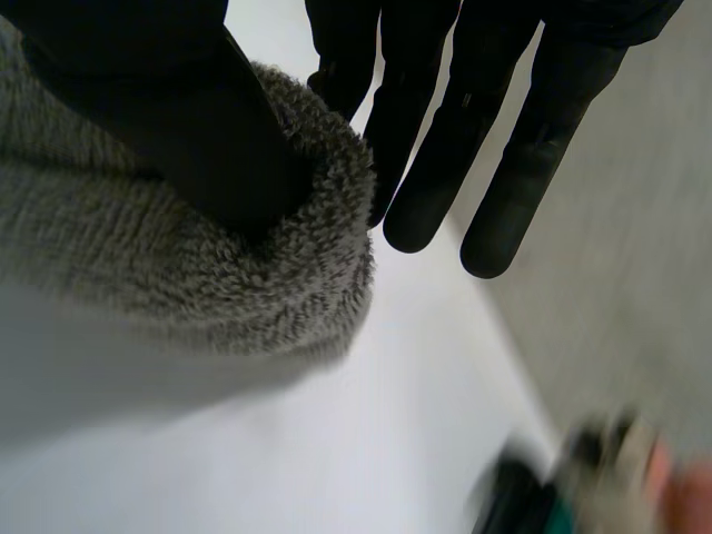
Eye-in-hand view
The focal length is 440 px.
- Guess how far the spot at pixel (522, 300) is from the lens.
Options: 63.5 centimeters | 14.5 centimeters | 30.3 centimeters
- 63.5 centimeters
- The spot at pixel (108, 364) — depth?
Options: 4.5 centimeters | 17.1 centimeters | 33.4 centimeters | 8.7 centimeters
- 17.1 centimeters
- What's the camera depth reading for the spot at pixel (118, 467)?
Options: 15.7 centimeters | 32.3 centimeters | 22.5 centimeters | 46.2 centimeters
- 15.7 centimeters
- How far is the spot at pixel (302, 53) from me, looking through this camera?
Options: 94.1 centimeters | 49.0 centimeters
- 49.0 centimeters
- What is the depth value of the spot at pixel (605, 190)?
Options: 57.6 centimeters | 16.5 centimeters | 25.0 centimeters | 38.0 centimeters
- 57.6 centimeters
